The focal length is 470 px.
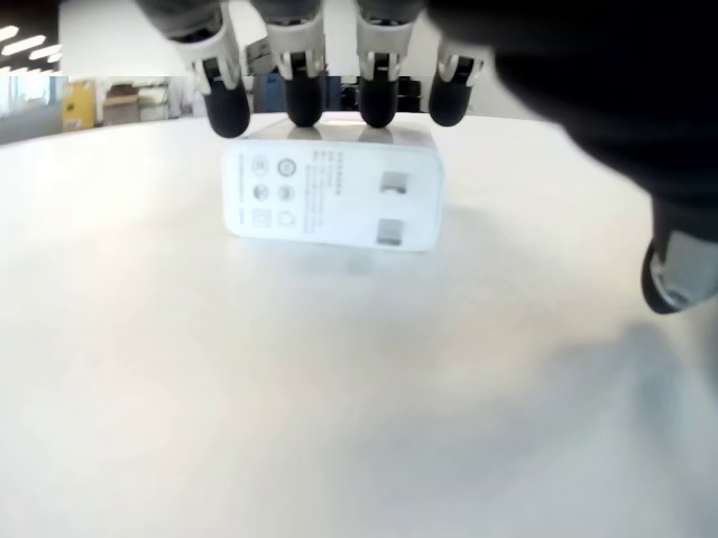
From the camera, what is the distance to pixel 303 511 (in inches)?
2.25

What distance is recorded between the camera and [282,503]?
58mm

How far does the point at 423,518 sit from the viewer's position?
5.6 cm

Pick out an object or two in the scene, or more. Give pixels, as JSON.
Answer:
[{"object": "charger", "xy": [331, 198]}]
